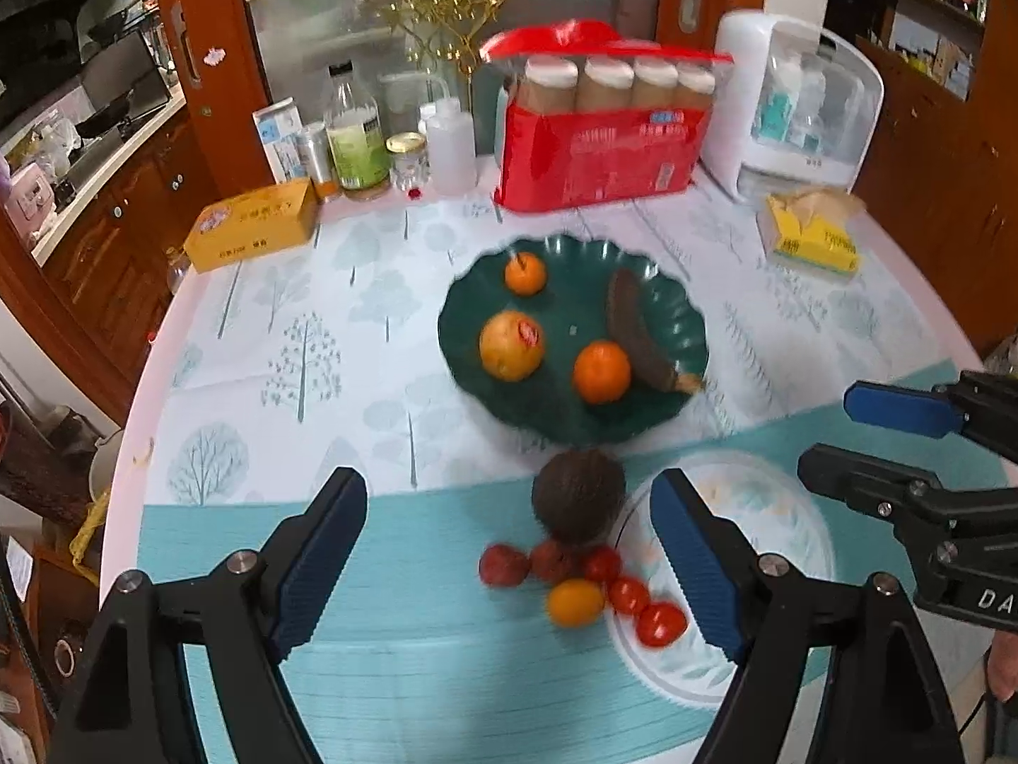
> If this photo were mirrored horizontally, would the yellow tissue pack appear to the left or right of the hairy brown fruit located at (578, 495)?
left
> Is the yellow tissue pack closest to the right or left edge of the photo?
right
